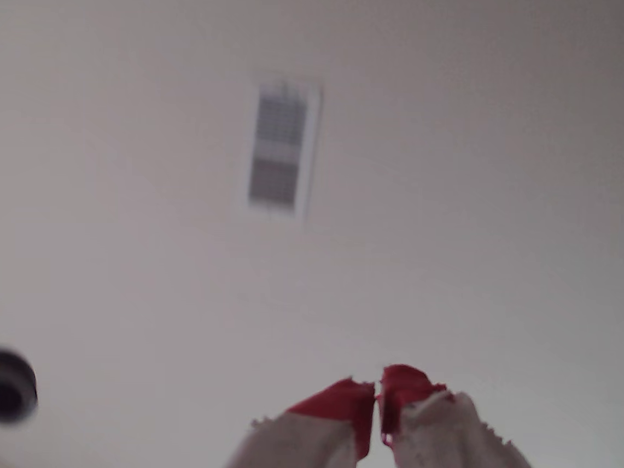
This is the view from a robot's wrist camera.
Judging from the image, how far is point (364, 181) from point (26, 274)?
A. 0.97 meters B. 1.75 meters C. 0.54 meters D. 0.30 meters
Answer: A
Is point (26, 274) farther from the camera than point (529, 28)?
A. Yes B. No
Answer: A
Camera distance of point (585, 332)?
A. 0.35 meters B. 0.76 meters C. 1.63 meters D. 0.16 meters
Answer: C
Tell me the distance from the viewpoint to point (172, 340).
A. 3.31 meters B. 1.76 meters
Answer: B
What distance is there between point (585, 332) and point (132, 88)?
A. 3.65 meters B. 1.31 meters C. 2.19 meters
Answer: B
